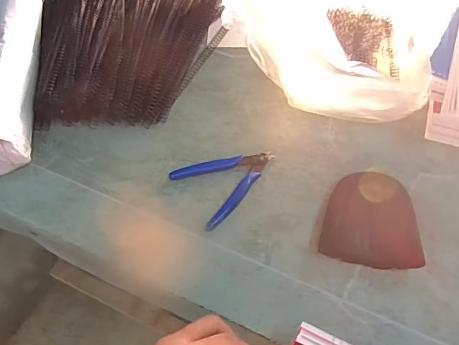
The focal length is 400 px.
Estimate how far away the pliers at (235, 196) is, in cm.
45.9
